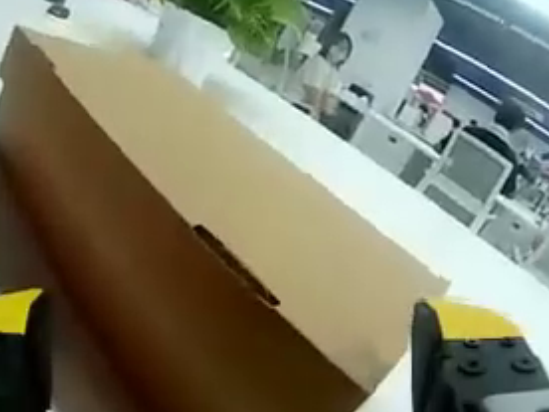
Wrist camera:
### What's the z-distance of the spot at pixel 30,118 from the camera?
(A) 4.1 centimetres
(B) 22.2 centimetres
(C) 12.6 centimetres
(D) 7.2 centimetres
B

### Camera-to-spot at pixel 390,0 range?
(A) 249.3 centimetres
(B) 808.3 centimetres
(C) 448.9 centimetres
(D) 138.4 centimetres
C

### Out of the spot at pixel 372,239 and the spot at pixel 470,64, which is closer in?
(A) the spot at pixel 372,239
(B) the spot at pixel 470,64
A

